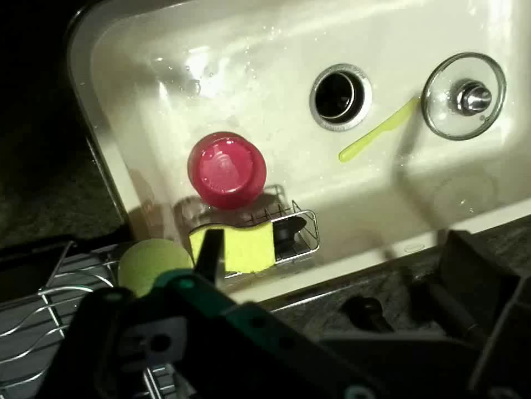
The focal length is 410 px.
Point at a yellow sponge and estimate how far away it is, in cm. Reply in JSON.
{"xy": [249, 243], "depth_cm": 56.6}
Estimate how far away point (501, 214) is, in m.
0.599
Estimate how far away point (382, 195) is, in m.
0.702
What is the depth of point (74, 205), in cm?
45.0
